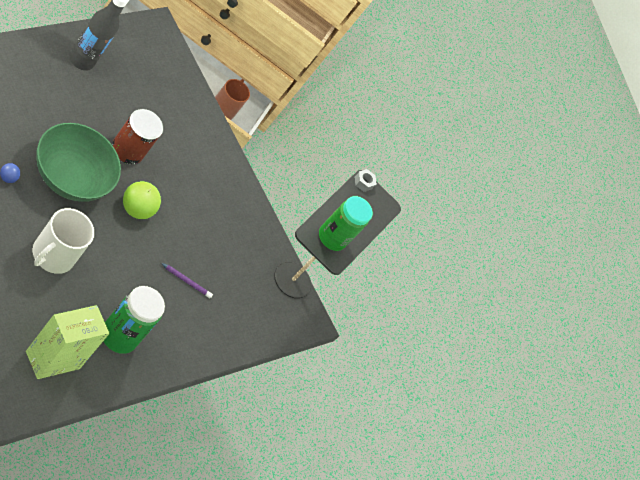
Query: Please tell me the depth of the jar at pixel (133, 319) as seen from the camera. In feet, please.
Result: About 11 ft.
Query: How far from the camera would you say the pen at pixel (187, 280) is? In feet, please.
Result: About 12 ft.
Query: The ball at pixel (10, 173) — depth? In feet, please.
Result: About 12 ft.
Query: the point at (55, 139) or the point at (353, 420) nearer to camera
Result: The point at (55, 139).
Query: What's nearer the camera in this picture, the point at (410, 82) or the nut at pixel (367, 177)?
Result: The nut at pixel (367, 177).
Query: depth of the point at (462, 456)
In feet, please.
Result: About 15 ft.
